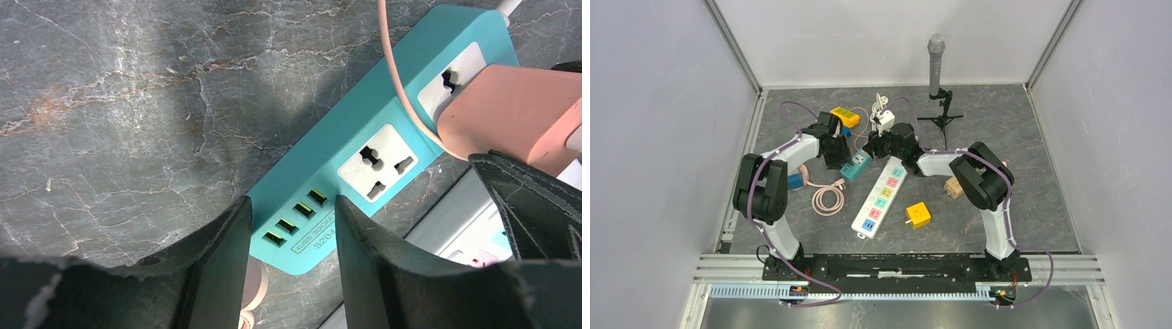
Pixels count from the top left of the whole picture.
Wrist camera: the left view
the teal power strip located at (356, 157) side relative to gripper (left/right)	Right.
the teal power strip located at (356, 157) depth along approach from the gripper tips	0.5 inches.
